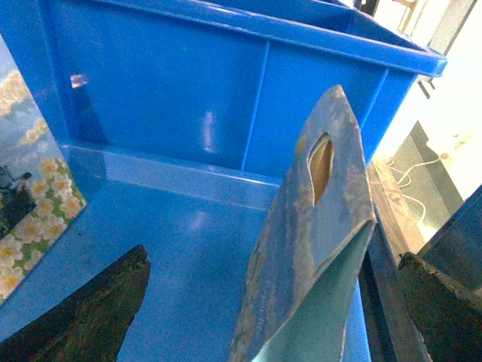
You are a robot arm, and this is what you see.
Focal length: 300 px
**How far is the point seen at (316, 227) from me, looking through this camera, in m? Answer in a sentence.**
The z-distance from the camera to the point seen at (316, 227) is 0.110 m.

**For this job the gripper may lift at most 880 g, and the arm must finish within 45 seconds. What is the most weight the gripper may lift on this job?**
880 g

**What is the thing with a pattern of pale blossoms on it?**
I can't say for certain what it is, but it has a flat surface printed with small pale flowers.

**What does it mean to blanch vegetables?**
Boil them briefly, then cool them in ice water.

**How far across, left or right, is the point seen at (316, 227) from the jaws, in m? Answer in a sentence.**
The left/right gap between the gripper fingers and the point seen at (316, 227) measures 0.016 m right.

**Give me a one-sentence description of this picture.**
A close view into a blue plastic container shows a shiny grey-brown item with an opening near its top, a floral-patterned item at the left, and dark gripper fingers at the lower edges.

**How big is the sideways gap from the hand to the blue tray seen at (173, 250), and which way, in m? Answer in a sentence.**
Compared with the fingertips, the blue tray seen at (173, 250) sits off to the side by 0.075 m left.

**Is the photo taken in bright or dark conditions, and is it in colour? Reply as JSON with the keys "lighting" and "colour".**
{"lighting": "bright", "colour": true}

